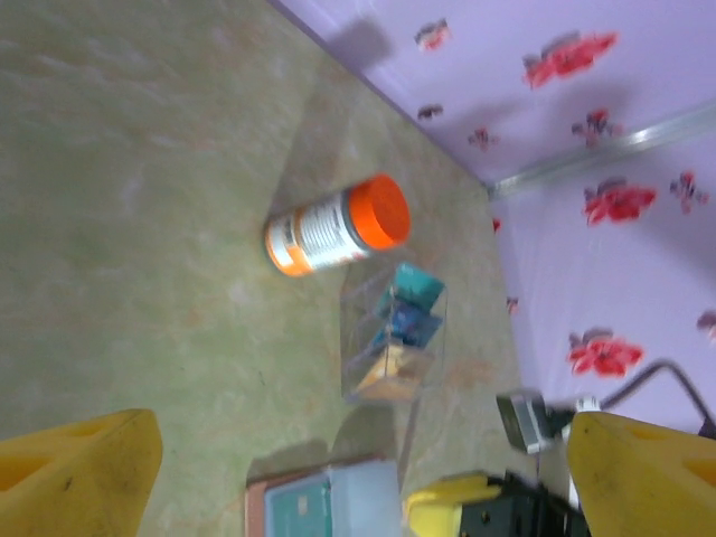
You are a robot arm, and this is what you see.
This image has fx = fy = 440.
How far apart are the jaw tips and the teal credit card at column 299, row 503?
255 mm
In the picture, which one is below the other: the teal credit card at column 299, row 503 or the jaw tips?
the teal credit card at column 299, row 503
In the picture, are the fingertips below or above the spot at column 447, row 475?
above
